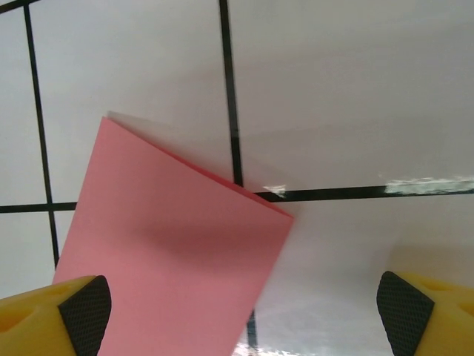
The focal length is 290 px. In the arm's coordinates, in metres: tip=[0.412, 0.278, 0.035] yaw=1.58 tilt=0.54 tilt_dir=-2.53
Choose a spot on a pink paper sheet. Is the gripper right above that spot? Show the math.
Pink paper sheet: at (185, 245)
Where the gripper would land: (260, 268)
Error right in the image ~ -0.032 m
Error up in the image ~ 0.008 m
Image right, in the arm's axes = (cos(yaw), sin(yaw)) = (cos(1.58), sin(1.58)) = (-0.009, 1.000)
Image up, in the arm's axes = (-sin(yaw), cos(yaw)) = (-1.000, -0.009)
Move = error right * image right + error up * image up = -0.032 * (-0.009, 1.000) + 0.008 * (-1.000, -0.009) = (-0.008, -0.032) m
New position = tip + move = (0.412, 0.278) + (-0.008, -0.032) = (0.404, 0.246) m
Length of the move = sqrt((-0.008)**2 + (-0.032)**2) = 0.033 m
Lined up (within 0.02 m)? 0.033 >= 0.02, so no
